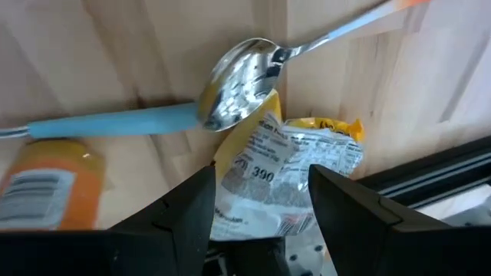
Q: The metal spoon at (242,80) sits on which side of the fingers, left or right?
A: Left
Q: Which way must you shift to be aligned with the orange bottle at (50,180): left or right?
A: Left
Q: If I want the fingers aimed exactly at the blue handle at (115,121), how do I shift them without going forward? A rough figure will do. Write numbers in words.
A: Eighty-three millimetres to the left, fifteen millimetres up
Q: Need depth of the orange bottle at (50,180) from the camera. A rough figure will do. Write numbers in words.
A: One hundred thirty-two millimetres
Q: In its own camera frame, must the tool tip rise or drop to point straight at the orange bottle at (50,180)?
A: Down
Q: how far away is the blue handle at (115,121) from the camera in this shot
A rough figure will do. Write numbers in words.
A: One hundred forty-one millimetres
